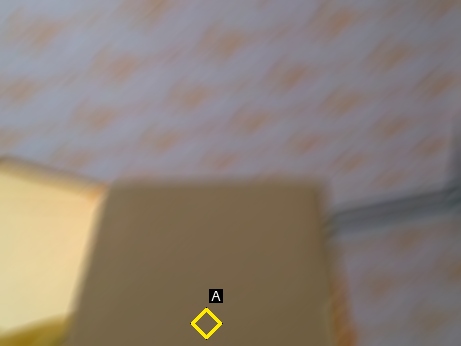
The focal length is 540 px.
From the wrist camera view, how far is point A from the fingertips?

2.0 cm.

